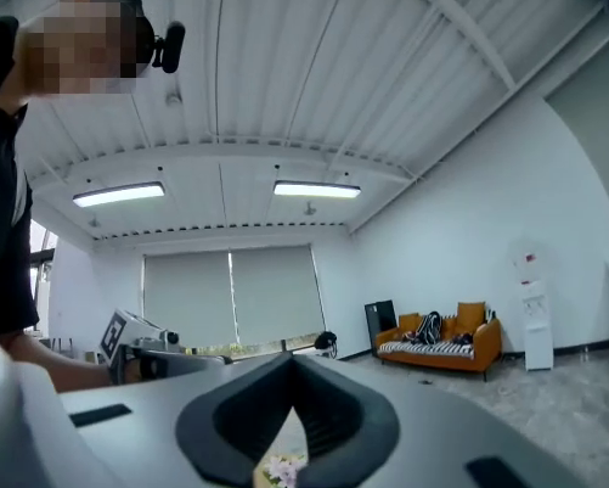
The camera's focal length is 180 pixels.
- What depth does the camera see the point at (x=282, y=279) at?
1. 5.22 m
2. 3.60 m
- 2. 3.60 m
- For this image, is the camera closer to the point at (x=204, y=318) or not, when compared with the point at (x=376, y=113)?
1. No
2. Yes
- 1. No
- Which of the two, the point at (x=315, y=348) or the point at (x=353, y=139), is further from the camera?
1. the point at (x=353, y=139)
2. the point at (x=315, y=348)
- 2. the point at (x=315, y=348)
